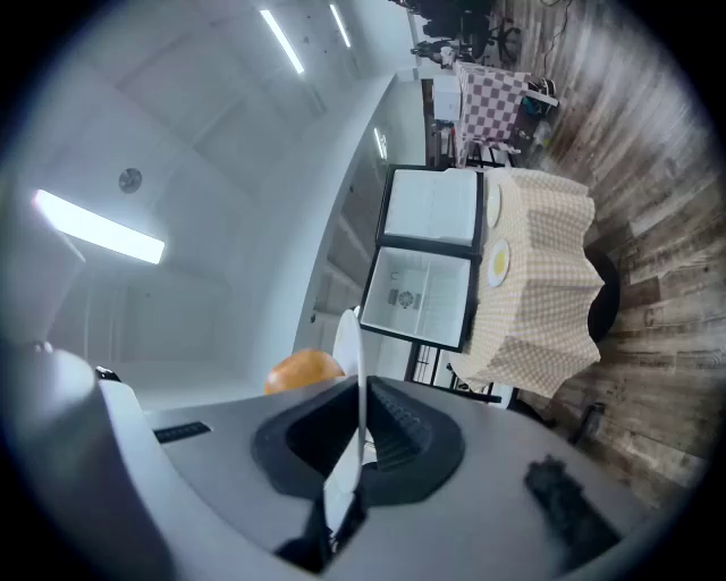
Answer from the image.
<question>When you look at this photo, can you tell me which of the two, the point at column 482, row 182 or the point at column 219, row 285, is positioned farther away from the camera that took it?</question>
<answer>The point at column 219, row 285.</answer>
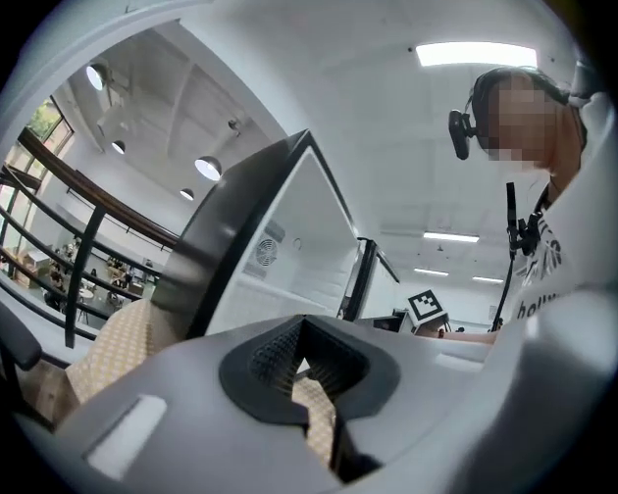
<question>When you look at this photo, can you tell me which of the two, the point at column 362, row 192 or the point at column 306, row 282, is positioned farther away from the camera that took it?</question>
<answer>The point at column 362, row 192.</answer>
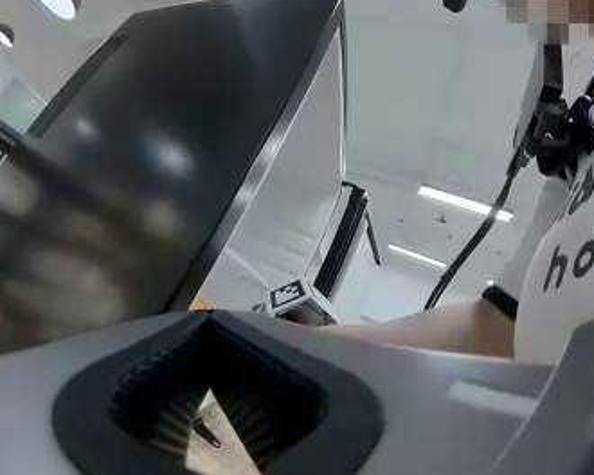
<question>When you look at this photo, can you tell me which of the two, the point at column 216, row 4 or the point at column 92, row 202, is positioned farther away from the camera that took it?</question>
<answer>The point at column 216, row 4.</answer>
